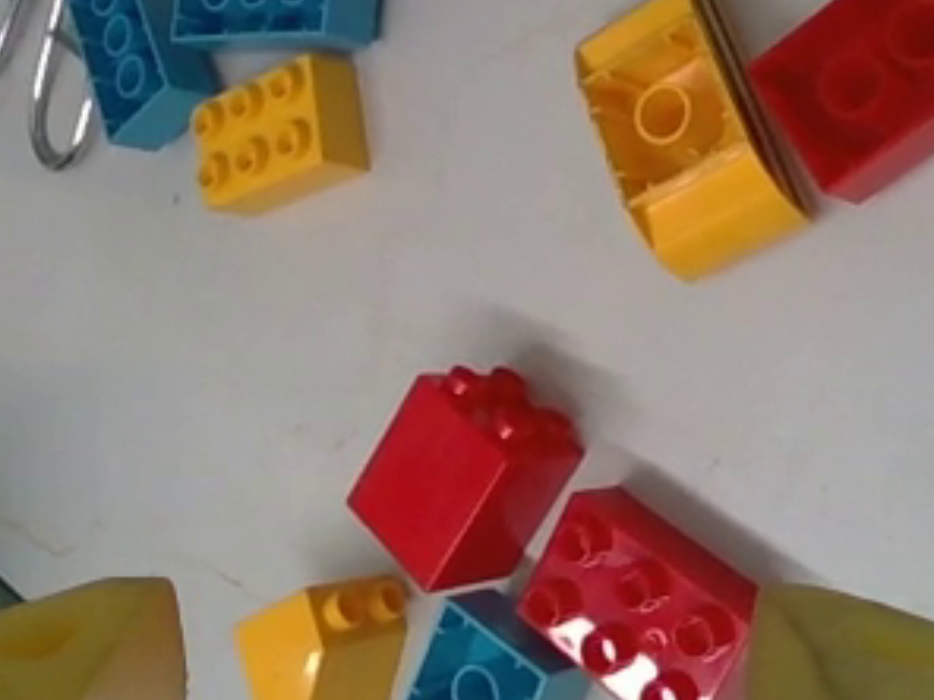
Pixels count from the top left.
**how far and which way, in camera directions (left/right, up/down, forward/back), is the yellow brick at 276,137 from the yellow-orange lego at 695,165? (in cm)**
9.8 cm left, 1.0 cm up, 7.9 cm forward

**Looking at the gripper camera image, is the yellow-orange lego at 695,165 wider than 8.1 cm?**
no

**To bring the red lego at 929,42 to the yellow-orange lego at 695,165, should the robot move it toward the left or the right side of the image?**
left

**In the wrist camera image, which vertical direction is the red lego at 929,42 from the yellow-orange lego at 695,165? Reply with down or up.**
up

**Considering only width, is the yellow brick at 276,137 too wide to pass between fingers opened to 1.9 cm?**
yes

